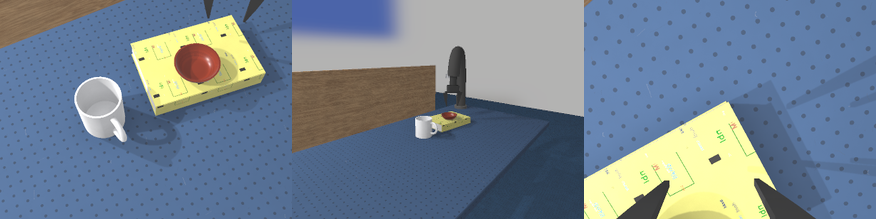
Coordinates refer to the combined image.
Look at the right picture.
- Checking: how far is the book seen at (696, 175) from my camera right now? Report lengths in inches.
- 7.9 inches.
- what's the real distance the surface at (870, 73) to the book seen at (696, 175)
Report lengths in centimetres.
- 21.3 centimetres.
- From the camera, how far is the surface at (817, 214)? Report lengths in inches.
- 9.9 inches.
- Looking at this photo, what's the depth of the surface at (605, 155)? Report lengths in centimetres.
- 22.5 centimetres.
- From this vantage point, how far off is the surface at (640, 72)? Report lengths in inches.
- 8.8 inches.
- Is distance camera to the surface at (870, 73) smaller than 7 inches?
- No.
